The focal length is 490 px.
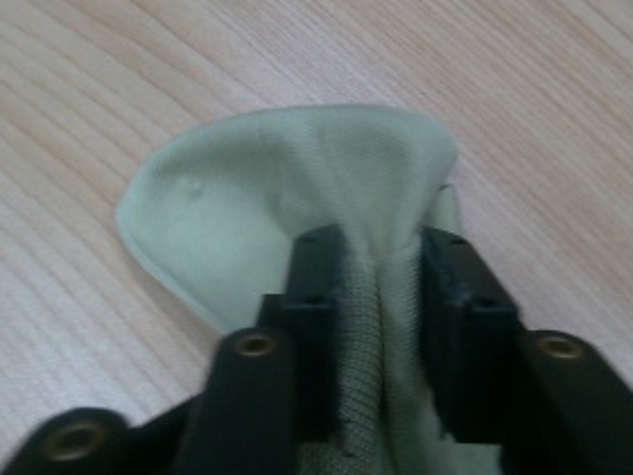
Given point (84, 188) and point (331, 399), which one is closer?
point (331, 399)

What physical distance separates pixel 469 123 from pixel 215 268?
78 millimetres

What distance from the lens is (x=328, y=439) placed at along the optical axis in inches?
3.11

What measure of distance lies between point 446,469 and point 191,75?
0.111 meters

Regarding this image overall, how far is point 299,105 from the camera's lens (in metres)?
0.130

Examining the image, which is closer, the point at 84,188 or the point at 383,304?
the point at 383,304

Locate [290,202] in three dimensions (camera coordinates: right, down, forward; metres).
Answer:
(-0.005, -0.007, 0.097)

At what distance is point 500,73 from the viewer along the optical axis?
13.5cm

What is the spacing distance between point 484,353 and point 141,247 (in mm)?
69

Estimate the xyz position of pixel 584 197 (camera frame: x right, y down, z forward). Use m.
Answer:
(0.068, -0.010, 0.123)

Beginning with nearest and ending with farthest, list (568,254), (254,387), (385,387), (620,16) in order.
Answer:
1. (254,387)
2. (385,387)
3. (568,254)
4. (620,16)

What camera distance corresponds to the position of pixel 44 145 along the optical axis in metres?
0.124

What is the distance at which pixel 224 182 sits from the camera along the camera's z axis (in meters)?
0.098

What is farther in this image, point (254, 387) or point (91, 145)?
point (91, 145)

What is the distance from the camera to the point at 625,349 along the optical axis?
11.0 centimetres

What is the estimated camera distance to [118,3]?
0.456ft

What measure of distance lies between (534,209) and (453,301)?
2.35 inches

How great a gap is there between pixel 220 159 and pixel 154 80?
4.8 centimetres

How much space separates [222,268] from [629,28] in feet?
0.451

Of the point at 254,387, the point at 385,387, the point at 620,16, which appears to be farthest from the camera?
the point at 620,16

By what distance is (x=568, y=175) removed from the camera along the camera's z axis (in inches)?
4.93

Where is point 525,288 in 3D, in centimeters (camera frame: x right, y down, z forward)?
(5.0, 1.2, 11.5)

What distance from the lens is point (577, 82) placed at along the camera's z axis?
0.443 ft
